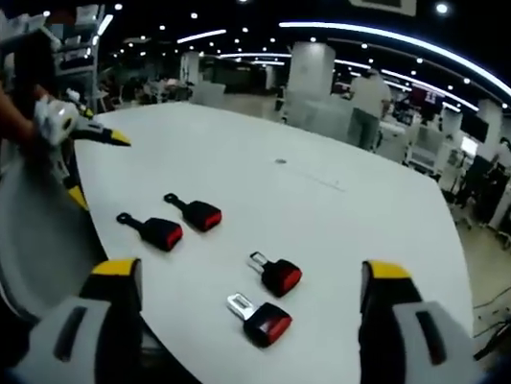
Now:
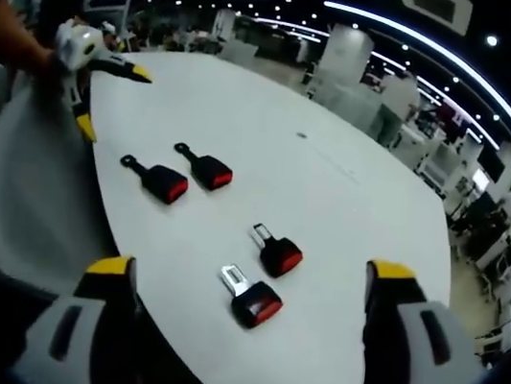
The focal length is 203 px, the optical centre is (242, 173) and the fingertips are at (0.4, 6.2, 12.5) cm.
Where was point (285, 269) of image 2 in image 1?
[287, 287]
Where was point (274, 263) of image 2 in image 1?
[276, 284]
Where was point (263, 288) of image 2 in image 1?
[269, 308]
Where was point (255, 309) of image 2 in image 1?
[266, 328]
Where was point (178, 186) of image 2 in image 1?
[174, 233]
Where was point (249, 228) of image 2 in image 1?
[247, 258]
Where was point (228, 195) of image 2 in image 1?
[221, 233]
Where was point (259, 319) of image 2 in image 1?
[272, 336]
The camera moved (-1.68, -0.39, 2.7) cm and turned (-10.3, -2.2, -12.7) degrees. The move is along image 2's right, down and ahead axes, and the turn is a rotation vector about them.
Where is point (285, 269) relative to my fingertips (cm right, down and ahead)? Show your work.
In image 1: (287, 287)
Lens distortion: too large to triangulate
Estimated depth ≈ 25.1 cm
Right of the camera ≈ 5.8 cm
Down from the camera ≈ 13.0 cm
Offset = (right, down, depth) − fingertips = (5.8, 13.0, 25.1) − (0.4, 6.2, 12.5) = (5.4, 6.8, 12.6) cm
Would closing now pinch that exact spot? no
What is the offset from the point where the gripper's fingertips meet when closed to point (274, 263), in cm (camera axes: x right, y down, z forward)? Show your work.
In image 1: (276, 284)
Lens distortion: too large to triangulate
Estimated depth ≈ 25.3 cm
Right of the camera ≈ 4.3 cm
Down from the camera ≈ 12.1 cm
Offset = (right, down, depth) − fingertips = (4.3, 12.1, 25.3) − (0.4, 6.2, 12.5) = (3.9, 5.9, 12.8) cm
Would closing now pinch that exact spot? no
